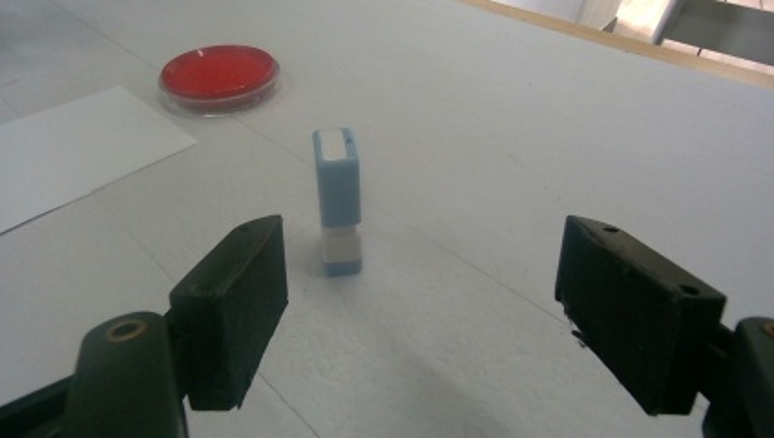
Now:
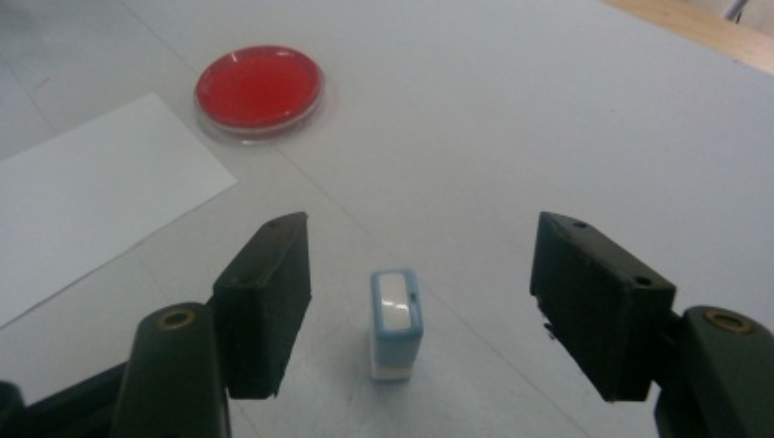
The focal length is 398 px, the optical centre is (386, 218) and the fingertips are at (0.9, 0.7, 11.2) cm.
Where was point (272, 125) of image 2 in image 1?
[231, 96]
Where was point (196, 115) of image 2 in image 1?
[160, 96]
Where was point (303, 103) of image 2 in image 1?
[261, 81]
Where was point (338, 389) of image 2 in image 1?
[292, 285]
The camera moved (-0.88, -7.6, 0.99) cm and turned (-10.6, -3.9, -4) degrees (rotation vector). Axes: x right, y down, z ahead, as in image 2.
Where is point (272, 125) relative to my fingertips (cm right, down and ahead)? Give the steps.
Same point in image 1: (231, 96)
Lens distortion: small
With the camera's turn undone = (231, 96) rotated by (10.6, 3.9, 4) degrees = (262, 3)
Disparity in y = 3 - 125 = -122 px
Pixels from centre = 3 - 218 = -215 px
Depth = (focal length · move down - pixels from centre · move ahead) / disparity = (398 · (-7.6) - (-215) · 0.99) / (-122) = (-3024.8 - (-212.85)) / (-122) = -2811.95 / (-122) = 23.0 cm
Right of the camera = (x - centre x) · depth / focal length = (272 - 386) · 23.0 / 398 = -6.6 cm
Down from the camera = (y - centre y) · depth / focal length = (125 - 218) · 23.0 / 398 = -5.4 cm
Offset = (right, down, depth) - fingertips = (-6.6, -5.4, 23.0) - (0.9, 0.7, 11.2) = (-7.5, -6.1, 11.8) cm
Would closing now pinch that exact spot? no
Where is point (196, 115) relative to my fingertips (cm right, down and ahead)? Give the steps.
Same point in image 1: (160, 96)
Lens distortion: small
With the camera's turn undone = (160, 96) rotated by (10.6, 3.9, 4) degrees = (190, 0)
Disparity in y = 0 - 115 = -115 px
Pixels from centre = 0 - 218 = -218 px
Depth = (focal length · move down - pixels from centre · move ahead) / disparity = (398 · (-7.6) - (-218) · 0.99) / (-115) = (-3024.8 - (-215.82)) / (-115) = -2808.98 / (-115) = 24.4 cm
Right of the camera = (x - centre x) · depth / focal length = (196 - 386) · 24.4 / 398 = -11.6 cm
Down from the camera = (y - centre y) · depth / focal length = (115 - 218) · 24.4 / 398 = -6.3 cm
Offset = (right, down, depth) - fingertips = (-11.6, -6.3, 24.4) - (0.9, 0.7, 11.2) = (-12.5, -7.0, 13.2) cm
Would closing now pinch that exact spot? no
